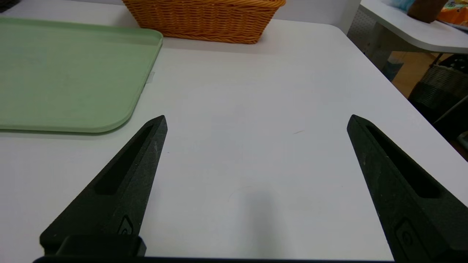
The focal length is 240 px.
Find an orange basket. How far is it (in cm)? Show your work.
Pixel: (231, 21)
Edge pixels: (137, 21), (268, 21)
Size in the image = 268 − 137 = 131 px
True size ≈ 23.5 cm
Distance from the camera = focal length × true size / size in the image = 240 × 23.5 / 131 = 43.1 cm
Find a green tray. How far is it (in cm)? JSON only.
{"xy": [75, 66], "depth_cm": 33.8}
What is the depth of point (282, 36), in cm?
50.5
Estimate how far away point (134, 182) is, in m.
0.082
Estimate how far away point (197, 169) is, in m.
0.233
